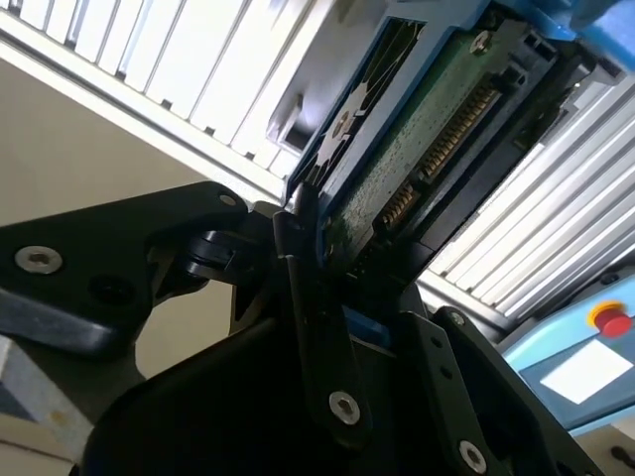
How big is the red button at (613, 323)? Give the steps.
Physical span ~ 2.9 cm
Endpoints: (601, 311), (623, 333)
Span in the image = sqrt((623 - 601)**2 + (333 - 311)**2) = 31 px
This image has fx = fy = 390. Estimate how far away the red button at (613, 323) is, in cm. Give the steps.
Depth = focal length * physical span / span in the image = 390 * 2.9 / 31 = 36.5 cm
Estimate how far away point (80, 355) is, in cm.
6.3
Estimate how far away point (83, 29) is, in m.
0.312
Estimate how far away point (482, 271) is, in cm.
42.0
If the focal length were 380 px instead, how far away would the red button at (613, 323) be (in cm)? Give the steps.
Depth = focal length * physical span / span in the image = 380 * 2.9 / 31 = 35.5 cm
